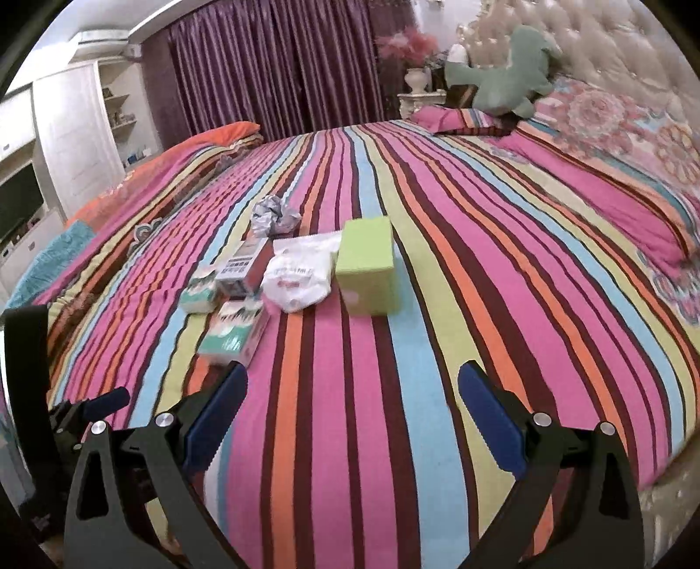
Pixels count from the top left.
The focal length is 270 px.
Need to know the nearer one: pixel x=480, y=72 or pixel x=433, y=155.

Pixel x=433, y=155

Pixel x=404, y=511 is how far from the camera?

11.9 centimetres

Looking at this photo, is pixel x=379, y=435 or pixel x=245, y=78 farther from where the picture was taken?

Pixel x=245, y=78

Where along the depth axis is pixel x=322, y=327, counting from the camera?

24.2 centimetres

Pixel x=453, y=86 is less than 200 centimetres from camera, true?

Yes

